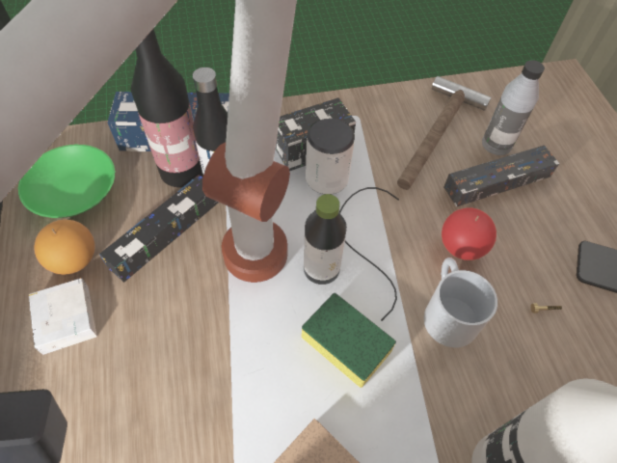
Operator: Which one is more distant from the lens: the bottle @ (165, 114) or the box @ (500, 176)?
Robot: The box
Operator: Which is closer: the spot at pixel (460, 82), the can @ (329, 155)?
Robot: The can @ (329, 155)
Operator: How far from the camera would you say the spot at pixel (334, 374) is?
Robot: 69.8 centimeters
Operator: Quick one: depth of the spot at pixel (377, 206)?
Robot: 85.2 centimeters
